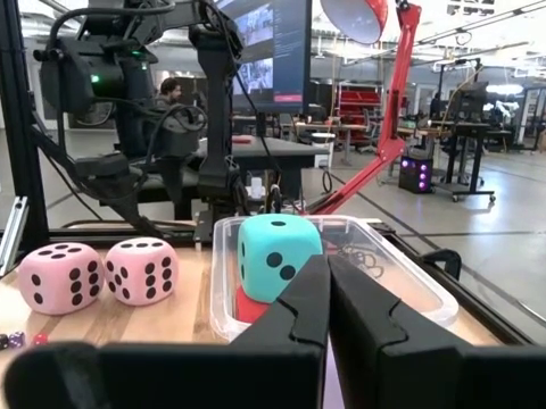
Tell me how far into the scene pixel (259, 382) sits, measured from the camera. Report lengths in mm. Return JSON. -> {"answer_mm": 36}
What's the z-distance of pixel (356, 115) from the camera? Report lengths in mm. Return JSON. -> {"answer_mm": 5721}
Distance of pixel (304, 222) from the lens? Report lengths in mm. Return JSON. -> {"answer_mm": 418}
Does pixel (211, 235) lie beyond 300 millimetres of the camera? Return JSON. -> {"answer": true}
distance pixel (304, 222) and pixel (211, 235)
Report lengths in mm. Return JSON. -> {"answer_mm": 389}
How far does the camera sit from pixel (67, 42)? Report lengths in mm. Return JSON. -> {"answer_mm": 398}
